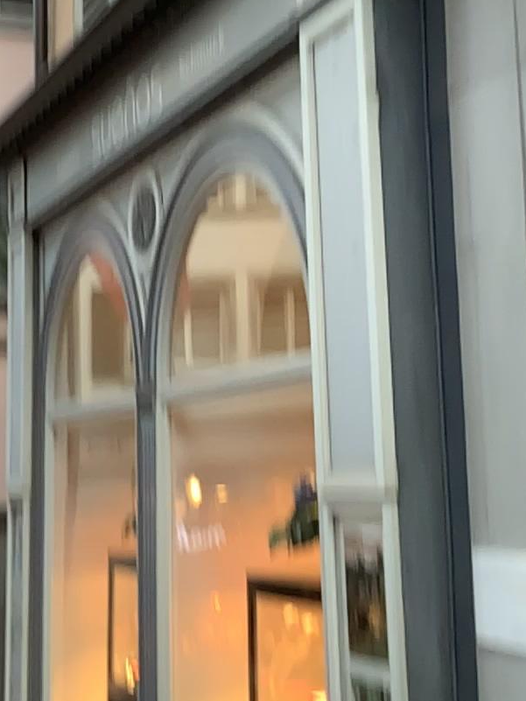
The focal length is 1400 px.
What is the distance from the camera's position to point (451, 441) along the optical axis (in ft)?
14.9

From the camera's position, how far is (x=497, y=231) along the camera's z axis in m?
4.15

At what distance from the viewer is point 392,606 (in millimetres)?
4525

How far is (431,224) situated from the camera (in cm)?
457

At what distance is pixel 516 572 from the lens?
160 inches
